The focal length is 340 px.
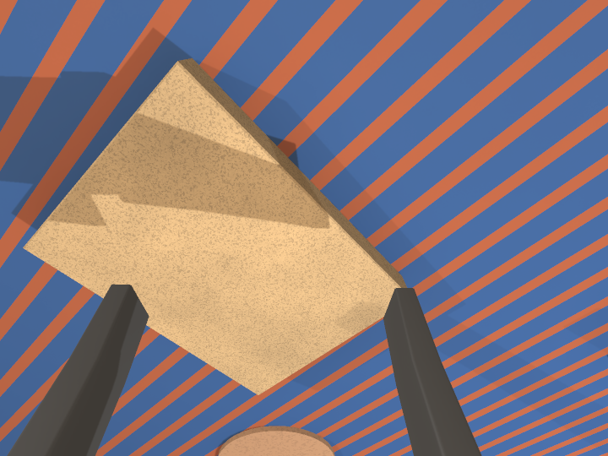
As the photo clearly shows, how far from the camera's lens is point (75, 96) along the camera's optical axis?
14.7 centimetres

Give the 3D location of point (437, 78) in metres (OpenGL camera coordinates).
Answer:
(0.058, 0.065, -0.147)

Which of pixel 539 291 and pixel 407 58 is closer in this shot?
pixel 407 58

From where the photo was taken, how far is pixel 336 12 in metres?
0.134

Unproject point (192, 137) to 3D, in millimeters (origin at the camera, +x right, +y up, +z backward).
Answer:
(-45, 37, -135)

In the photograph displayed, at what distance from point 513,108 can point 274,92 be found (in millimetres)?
109

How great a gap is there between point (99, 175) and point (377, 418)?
0.259 meters

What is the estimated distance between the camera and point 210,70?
0.143m

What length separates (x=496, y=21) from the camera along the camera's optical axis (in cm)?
13.7

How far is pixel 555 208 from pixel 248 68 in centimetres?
17.1

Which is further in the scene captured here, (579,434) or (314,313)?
(579,434)

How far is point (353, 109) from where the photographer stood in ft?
0.499

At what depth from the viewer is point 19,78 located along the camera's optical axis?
143 mm

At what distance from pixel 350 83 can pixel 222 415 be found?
253mm

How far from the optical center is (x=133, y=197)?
0.484 ft

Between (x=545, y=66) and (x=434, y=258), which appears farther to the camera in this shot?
(x=434, y=258)

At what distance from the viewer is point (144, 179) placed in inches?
5.65
